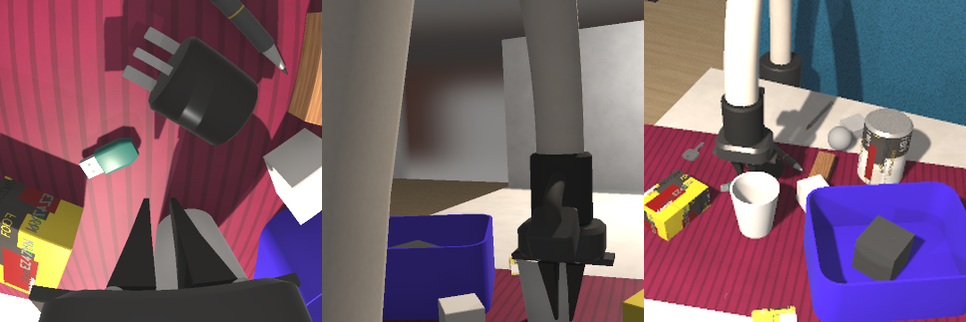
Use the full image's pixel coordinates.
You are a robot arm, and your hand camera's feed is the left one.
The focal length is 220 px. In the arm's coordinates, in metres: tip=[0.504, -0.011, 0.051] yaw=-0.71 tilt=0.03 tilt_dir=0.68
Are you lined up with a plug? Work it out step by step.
Plug: pixel (110, 157)
Where the gripper would land: (155, 171)
Offset right in the image ≈ -0.028 m
Offset up in the image ≈ 0.016 m
Image right, in the arm's axes = (cos(yaw), sin(yaw)) = (cos(-0.71), sin(-0.71)) = (0.758, -0.652)
Image up, in the arm's axes = (-sin(yaw), cos(yaw)) = (0.652, 0.758)
Move = offset right × image right + offset up × image up = -0.028 × (0.758, -0.652) + 0.016 × (0.652, 0.758) = (-0.011, 0.030) m
Goal = tip + move = (0.504, -0.011) + (-0.011, 0.030) = (0.493, 0.019) m
Distance to move = √((-0.011)² + 0.030²) = 0.032 m
Lined up (within 0.02 m)? 0.032 ≥ 0.02, so no
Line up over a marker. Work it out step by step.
Marker: pixel (250, 29)
Where the gripper would land: (155, 171)
Offset right in the image ≈ 0.047 m
Offset up in the image ≈ 0.089 m
Image right, in the arm's axes = (cos(yaw), sin(yaw)) = (cos(-0.71), sin(-0.71)) = (0.758, -0.652)
Image up, in the arm's axes = (-sin(yaw), cos(yaw)) = (0.652, 0.758)
Move = offset right × image right + offset up × image up = 0.047 × (0.758, -0.652) + 0.089 × (0.652, 0.758) = (0.094, 0.037) m
Goal = tip + move = (0.504, -0.011) + (0.094, 0.037) = (0.598, 0.026) m
Distance to move = √(0.094² + 0.037²) = 0.101 m
Lined up already (within 0.02 m)? 0.101 ≥ 0.02, so no
